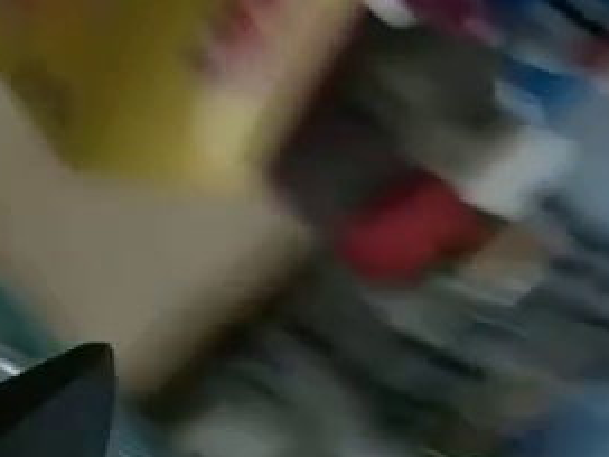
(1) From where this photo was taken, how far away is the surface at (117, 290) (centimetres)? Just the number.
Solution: 40.7
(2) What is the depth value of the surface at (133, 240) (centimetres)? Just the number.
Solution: 38.1
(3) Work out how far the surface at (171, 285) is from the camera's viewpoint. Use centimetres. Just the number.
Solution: 44.8
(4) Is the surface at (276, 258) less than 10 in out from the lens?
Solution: No.
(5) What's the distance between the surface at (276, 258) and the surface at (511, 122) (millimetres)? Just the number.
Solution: 253
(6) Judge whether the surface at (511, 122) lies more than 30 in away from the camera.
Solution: No.
